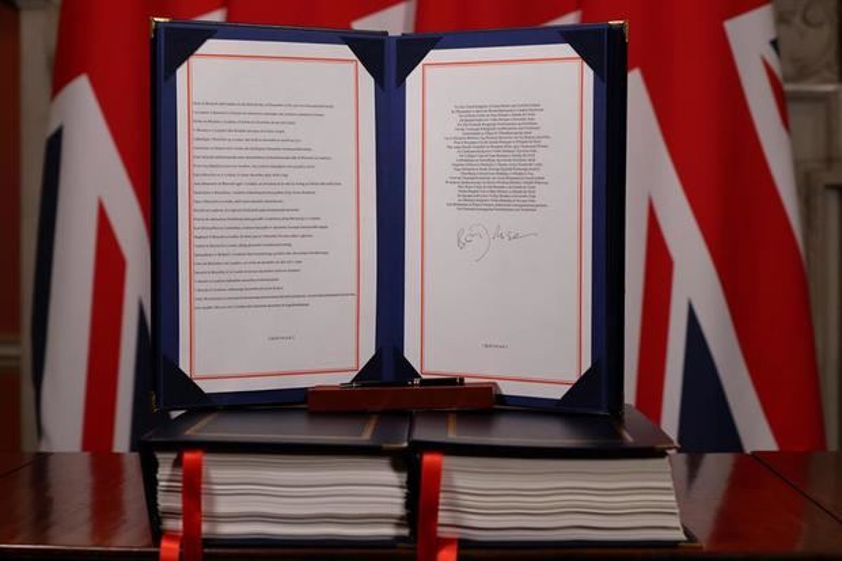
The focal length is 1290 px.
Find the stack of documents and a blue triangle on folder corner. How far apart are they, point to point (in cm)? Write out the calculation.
Stack of documents: pixel (552, 476), depth ≈ 101.0 cm
Blue triangle on folder corner: pixel (182, 46), depth ≈ 113.5 cm
Gap in the image plane ≈ 47.7 cm
Depth gap = 113.5 − 101.0 = 12.5 cm
Distance = √(gap in the image plane² + depth gap²) = √(47.7² + 12.5²) = 49.3 cm
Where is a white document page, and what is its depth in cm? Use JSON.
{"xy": [500, 216], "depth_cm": 115.0}
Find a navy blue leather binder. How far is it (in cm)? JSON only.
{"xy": [389, 218], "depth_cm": 117.0}
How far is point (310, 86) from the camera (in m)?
1.156
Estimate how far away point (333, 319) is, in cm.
116.0
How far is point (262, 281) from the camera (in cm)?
114.2
